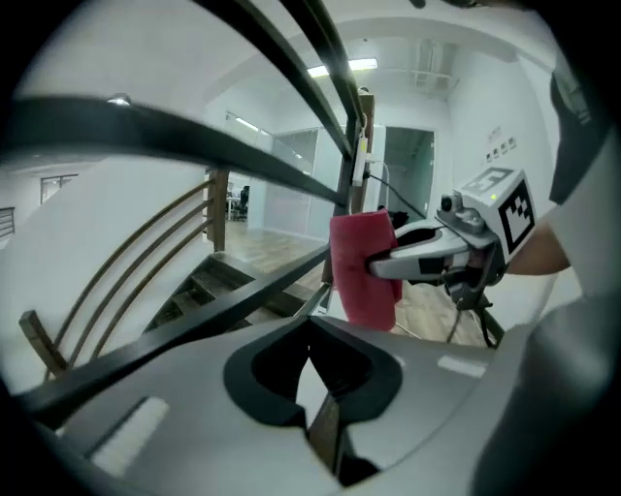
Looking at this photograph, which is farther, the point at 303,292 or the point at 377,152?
the point at 377,152

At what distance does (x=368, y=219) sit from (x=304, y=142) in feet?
10.343

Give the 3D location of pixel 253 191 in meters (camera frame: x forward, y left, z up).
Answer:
(2.780, 1.095, 1.151)

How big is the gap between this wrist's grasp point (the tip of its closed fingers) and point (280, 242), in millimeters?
2144

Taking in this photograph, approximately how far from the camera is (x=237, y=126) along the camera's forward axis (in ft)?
6.683

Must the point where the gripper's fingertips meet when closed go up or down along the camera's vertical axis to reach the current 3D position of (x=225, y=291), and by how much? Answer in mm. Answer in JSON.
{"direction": "down", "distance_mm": 288}

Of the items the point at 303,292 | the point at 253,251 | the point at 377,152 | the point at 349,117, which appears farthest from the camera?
the point at 377,152

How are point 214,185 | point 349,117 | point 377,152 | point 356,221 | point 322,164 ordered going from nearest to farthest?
point 356,221
point 349,117
point 214,185
point 377,152
point 322,164

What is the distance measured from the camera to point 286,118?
8.192ft

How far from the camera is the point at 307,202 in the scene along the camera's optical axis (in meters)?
2.727

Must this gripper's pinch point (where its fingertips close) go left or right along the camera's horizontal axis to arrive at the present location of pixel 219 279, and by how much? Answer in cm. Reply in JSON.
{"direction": "left", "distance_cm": 78.8}

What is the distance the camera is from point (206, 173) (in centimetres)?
114.1

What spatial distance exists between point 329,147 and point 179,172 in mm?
2328

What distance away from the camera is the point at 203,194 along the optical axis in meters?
1.158

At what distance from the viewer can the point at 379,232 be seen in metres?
0.139

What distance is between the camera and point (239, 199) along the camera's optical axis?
3944 mm

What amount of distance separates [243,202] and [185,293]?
10.906 feet

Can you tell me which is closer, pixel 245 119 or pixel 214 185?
pixel 214 185

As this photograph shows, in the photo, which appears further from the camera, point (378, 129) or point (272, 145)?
point (272, 145)

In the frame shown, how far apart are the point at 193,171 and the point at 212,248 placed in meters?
0.755

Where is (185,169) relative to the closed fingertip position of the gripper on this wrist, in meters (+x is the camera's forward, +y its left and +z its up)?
(0.845, 1.053, 0.732)

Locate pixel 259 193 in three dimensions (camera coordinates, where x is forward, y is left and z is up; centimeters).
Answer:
(291.1, 101.3, 115.3)

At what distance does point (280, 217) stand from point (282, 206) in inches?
8.96

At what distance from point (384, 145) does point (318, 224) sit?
1.783 meters

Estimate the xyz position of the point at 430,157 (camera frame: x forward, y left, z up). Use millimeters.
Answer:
(1708, -1953, 1442)

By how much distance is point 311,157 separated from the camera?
2526 mm

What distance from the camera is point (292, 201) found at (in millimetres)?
2853
